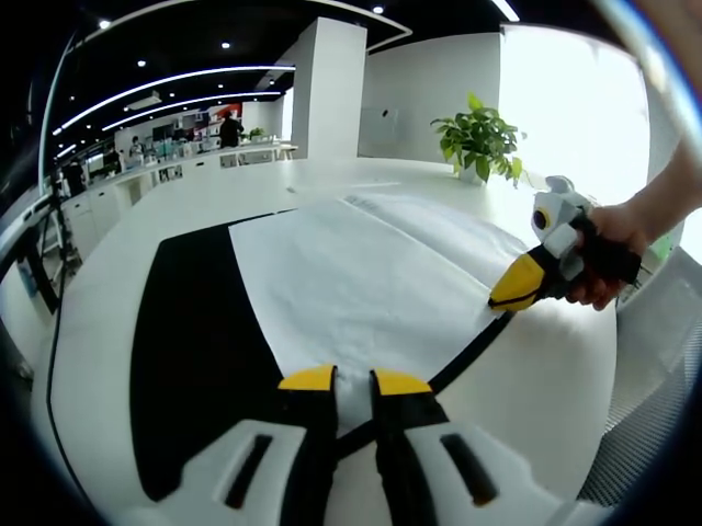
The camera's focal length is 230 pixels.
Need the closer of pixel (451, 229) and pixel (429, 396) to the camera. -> pixel (429, 396)
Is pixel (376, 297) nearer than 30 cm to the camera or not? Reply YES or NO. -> YES
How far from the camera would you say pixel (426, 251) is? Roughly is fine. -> roughly 24 cm
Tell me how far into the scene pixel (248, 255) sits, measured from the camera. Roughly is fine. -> roughly 22 cm
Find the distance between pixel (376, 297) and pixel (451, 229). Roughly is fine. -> roughly 18 cm
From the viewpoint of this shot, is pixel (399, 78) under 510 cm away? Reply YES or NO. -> YES
